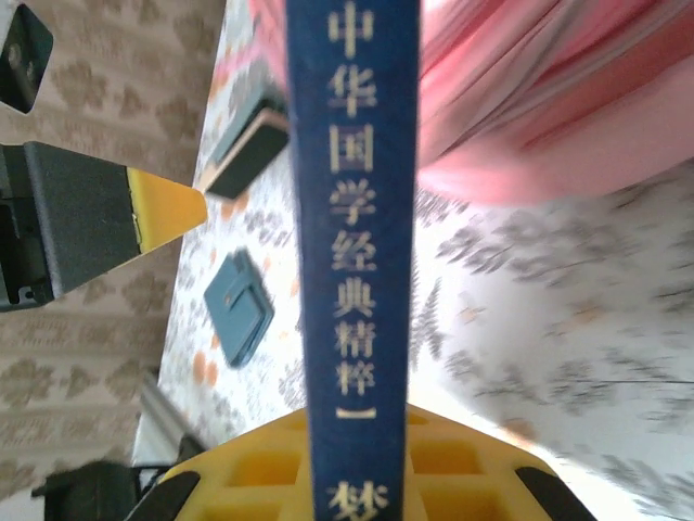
How far away does pixel (x=582, y=492) sit from the point where this was shot, in centimeters? Roughly is fine. Answer in a sentence. The estimated depth of pixel (x=582, y=492) from the camera is 18 centimetres.
Please determine how far apart pixel (x=582, y=492) and pixel (x=3, y=290) are. [centimeters] Roughly is fine. Answer in a sentence. The vector from pixel (x=582, y=492) to pixel (x=3, y=290) has a length of 25 centimetres.
Tell me how far into the scene pixel (x=423, y=456) sits, measured from the camera. [centimeters] Roughly is fine. Answer in a sentence. Pixel (x=423, y=456) is at a depth of 7 centimetres.
At what distance from the camera does pixel (x=357, y=185) appear, in centimeters? Roughly is fine. Answer in a sentence. The distance from the camera to pixel (x=357, y=185) is 4 centimetres.
How much further from the camera does pixel (x=222, y=368) appear to be than pixel (x=7, y=214), in centimeters? Roughly is fine. Answer in a sentence. The extra depth of pixel (x=222, y=368) over pixel (x=7, y=214) is 31 centimetres.
